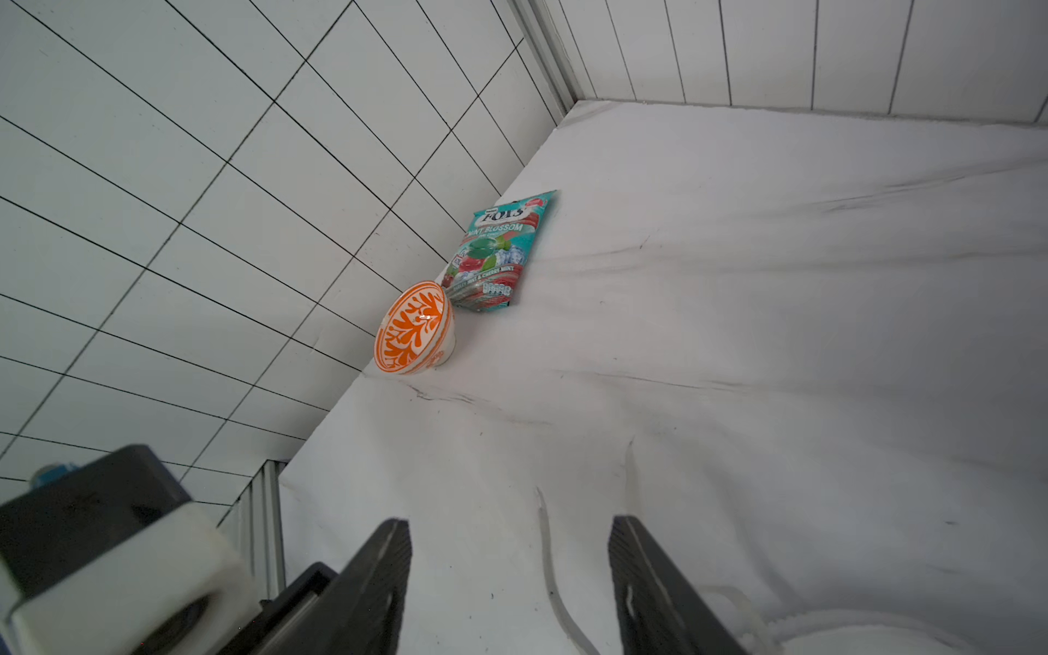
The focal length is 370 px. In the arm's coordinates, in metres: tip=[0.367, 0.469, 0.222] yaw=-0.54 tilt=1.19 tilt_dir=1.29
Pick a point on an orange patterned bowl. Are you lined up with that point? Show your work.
Orange patterned bowl: at (416, 331)
Where the gripper would land, going straight down: (681, 590)
Offset right in the image ≈ -0.239 m
Offset up in the image ≈ 0.258 m
Image right, in the arm's axes = (cos(yaw), sin(yaw)) = (cos(-0.54), sin(-0.54)) = (0.858, -0.514)
Image up, in the arm's axes = (-sin(yaw), cos(yaw)) = (0.514, 0.858)
Move = offset right · image right + offset up · image up = -0.239 · (0.858, -0.514) + 0.258 · (0.514, 0.858) = (-0.072, 0.344) m
New position = tip + move = (0.367, 0.469) + (-0.072, 0.344) = (0.295, 0.813) m
Distance to move = √((-0.072)² + 0.344²) = 0.351 m
Lined up (within 0.02 m)? 0.351 ≥ 0.02, so no
